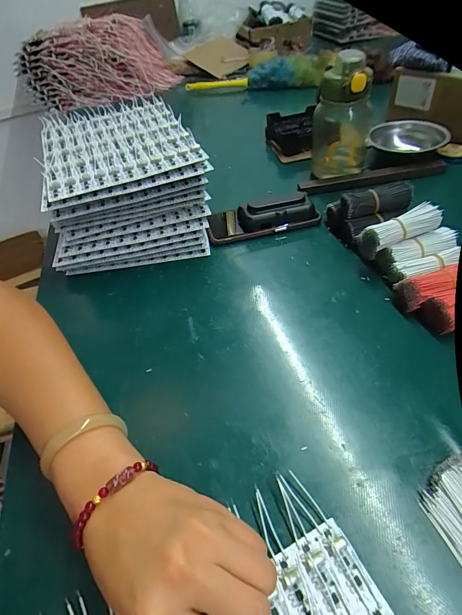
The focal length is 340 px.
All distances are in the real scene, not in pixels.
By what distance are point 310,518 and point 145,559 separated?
126mm

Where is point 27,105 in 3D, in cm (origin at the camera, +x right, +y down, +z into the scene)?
(-61.3, -60.8, 101.6)

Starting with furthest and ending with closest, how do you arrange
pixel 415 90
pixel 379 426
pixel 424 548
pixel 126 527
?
pixel 415 90 → pixel 379 426 → pixel 424 548 → pixel 126 527

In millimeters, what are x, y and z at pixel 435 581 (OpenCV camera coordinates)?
(130, 174, 214)

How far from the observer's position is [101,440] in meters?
0.236

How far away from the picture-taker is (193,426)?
11.73 inches

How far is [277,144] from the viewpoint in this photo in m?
0.705

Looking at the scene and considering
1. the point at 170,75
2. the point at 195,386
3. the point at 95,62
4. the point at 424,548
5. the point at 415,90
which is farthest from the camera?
the point at 170,75

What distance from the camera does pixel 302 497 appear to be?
25.0 centimetres

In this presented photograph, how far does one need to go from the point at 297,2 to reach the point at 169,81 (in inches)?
17.56

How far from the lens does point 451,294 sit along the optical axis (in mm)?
334

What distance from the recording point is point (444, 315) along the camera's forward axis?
32.8 cm

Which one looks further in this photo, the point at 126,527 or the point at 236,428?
the point at 236,428

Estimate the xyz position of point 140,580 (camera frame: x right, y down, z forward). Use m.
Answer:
(-0.043, 0.132, 0.163)

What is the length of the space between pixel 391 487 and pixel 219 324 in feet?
0.713

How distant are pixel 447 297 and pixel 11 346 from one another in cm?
39.7

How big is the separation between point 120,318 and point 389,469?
0.311m

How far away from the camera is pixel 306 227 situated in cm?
49.3

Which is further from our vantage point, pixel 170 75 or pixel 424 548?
pixel 170 75

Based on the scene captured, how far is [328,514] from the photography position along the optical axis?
0.242 metres

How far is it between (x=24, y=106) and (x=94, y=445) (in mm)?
1189

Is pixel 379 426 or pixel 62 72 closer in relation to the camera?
pixel 379 426

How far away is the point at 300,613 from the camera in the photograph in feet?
0.681
